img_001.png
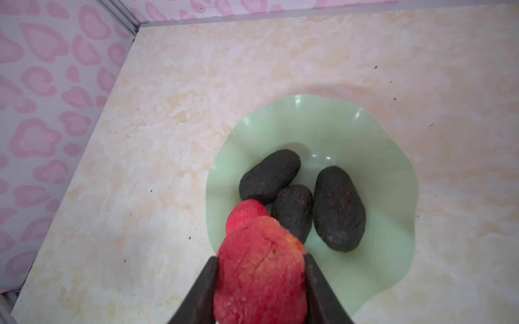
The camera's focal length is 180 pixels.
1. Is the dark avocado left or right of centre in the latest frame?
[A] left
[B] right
B
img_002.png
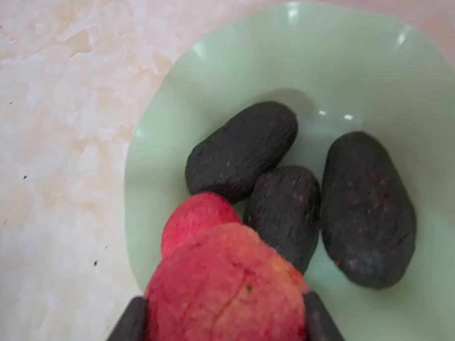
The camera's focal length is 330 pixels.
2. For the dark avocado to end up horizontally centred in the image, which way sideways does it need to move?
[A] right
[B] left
B
